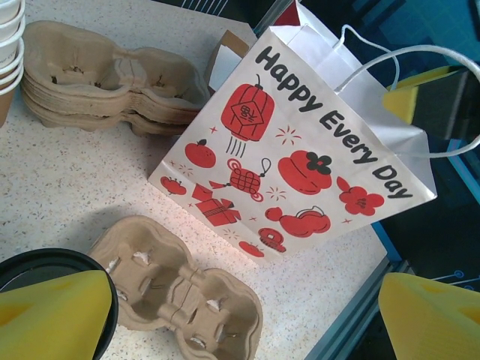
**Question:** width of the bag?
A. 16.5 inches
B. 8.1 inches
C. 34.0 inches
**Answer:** B. 8.1 inches

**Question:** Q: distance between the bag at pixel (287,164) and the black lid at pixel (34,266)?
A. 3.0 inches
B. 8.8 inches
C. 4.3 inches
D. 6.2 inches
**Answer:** B. 8.8 inches

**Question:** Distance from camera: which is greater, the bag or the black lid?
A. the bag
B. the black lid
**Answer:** A. the bag

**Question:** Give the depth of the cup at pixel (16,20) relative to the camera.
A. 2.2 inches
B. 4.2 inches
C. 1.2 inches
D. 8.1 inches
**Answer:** D. 8.1 inches

